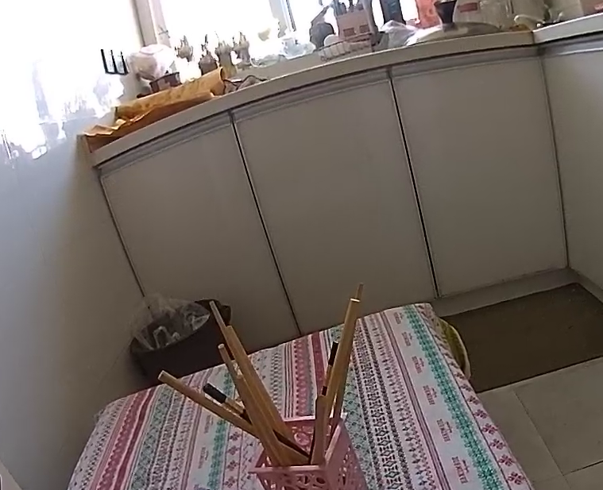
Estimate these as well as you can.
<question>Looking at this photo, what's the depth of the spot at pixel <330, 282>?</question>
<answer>Close to 1.35 m.</answer>
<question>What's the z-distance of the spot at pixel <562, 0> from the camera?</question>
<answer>Estimated at 1.38 m.</answer>
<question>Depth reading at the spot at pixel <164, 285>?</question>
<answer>Roughly 1.37 m from the viewpoint.</answer>
